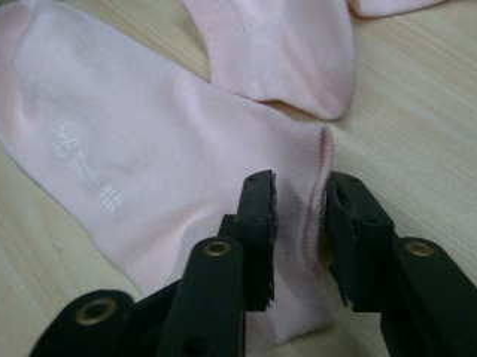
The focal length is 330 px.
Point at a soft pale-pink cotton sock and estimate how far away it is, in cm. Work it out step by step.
Position in the image: (137, 143)
Edge pixels: (113, 260), (197, 79)
Apparent size = √((197 − 113)² + (260 − 79)²) = 200 px
Physical size ≈ 7.1 cm
Depth = focal length × physical size / apparent size = 330 × 7.1 / 200 = 11.7 cm
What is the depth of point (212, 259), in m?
0.065
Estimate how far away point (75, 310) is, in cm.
5.6
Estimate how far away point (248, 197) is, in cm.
8.1
